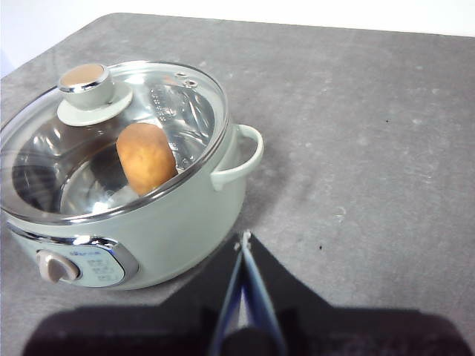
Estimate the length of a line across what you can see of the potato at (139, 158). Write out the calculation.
True span: about 5.2 cm
Edge pixels: (122, 165), (169, 147)
Span in the image = sqrt((169 - 122)^2 + (165 - 147)^2) = 50 px
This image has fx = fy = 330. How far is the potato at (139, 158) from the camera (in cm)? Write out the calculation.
Distance = focal length * true span / span in the image = 330 * 5.2 / 50 = 34.3 cm
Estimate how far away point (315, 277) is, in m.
0.35
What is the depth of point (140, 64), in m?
0.39
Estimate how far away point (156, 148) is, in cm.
35.3
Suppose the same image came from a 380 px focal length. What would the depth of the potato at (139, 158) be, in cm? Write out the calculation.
Distance = focal length * true span / span in the image = 380 * 5.2 / 50 = 39.5 cm
